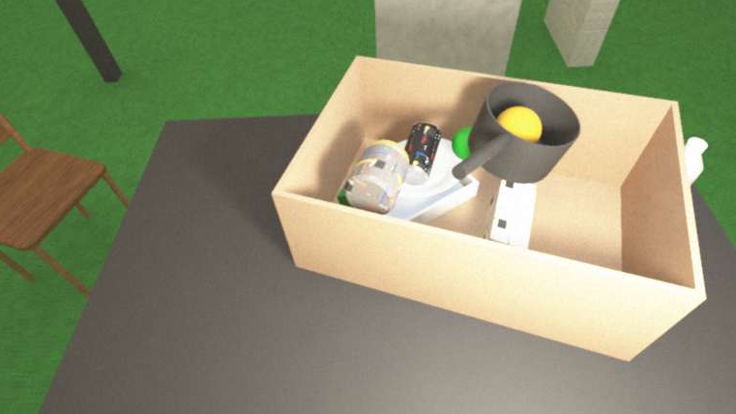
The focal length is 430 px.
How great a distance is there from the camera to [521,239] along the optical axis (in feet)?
2.475

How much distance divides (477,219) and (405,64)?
35.0 cm

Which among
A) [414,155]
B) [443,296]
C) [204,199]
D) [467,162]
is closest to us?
[467,162]

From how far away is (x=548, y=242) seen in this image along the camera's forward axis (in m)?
0.853

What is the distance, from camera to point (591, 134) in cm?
86.2

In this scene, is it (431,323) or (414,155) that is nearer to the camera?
(431,323)

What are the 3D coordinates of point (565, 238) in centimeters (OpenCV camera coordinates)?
(39.1, 6.2, 85.7)

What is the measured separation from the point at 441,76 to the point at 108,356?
31.95 inches

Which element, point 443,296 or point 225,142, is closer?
point 443,296

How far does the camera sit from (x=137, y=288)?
2.726ft

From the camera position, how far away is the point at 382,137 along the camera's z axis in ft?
3.452

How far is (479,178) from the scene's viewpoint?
0.967 m

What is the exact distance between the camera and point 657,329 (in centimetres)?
61.4

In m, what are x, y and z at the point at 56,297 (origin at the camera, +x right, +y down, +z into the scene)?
(-1.381, 0.402, 1.878)

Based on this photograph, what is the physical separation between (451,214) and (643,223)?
34.0 cm

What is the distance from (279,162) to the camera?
103.3cm

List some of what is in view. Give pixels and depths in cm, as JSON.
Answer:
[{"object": "can", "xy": [422, 152], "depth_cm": 84.8}, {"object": "jar", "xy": [377, 177], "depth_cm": 67.2}, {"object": "pot", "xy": [518, 151], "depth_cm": 71.8}, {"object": "box", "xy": [510, 214], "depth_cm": 78.6}]

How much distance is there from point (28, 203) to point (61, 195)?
120mm
